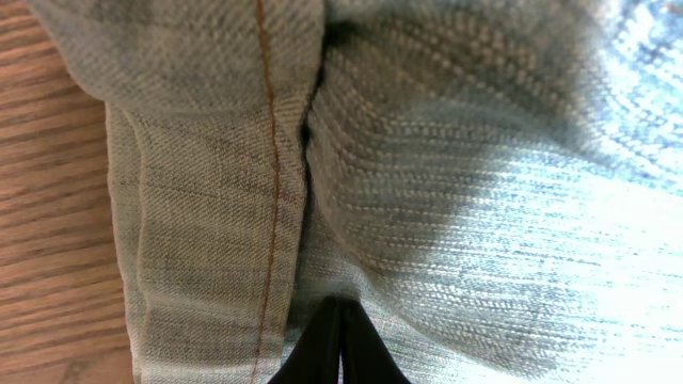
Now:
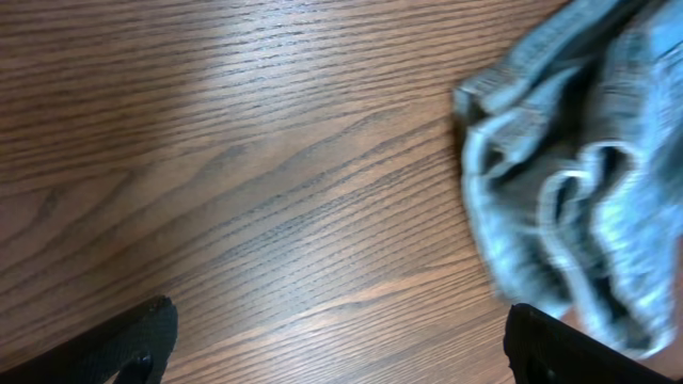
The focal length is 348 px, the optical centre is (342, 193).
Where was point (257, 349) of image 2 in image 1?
out of view
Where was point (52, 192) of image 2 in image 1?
[73, 364]
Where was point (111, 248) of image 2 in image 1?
out of view
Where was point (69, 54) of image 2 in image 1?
[75, 170]
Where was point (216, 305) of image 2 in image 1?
out of view
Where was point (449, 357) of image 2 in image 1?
out of view
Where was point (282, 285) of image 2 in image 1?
out of view
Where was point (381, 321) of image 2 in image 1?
out of view
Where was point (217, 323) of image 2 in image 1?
out of view
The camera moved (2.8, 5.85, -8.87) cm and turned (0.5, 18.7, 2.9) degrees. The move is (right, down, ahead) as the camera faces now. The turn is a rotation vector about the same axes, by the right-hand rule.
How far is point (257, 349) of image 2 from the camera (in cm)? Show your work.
In image 1: out of view, so can't triangulate
Estimated depth ≈ 23.1 cm
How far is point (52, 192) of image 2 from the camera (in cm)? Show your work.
In image 1: (73, 364)
Lens distortion: small
Corrected for the turn = (73, 364) rotated by (-0.5, -18.7, -2.9) degrees = (-169, 464)
Disparity in y = 464 - 192 = 272 px
Pixels from centre = 464 - 193 = 271 px
Depth = (focal length * move down - pixels from centre * move ahead) / disparity = (348 * 5.85 - 271 * (-8.87)) / 272 = (2035.8 - (-2403.77)) / 272 = 4439.57 / 272 = 16.3 cm
